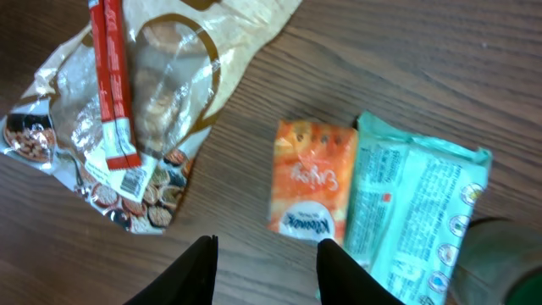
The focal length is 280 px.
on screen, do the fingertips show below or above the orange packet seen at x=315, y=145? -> Below
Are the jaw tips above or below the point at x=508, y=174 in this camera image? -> Below
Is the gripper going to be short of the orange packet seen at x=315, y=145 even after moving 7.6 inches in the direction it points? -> No
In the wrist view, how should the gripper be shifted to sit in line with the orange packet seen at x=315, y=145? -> Right by 1.1 inches, up by 0.1 inches
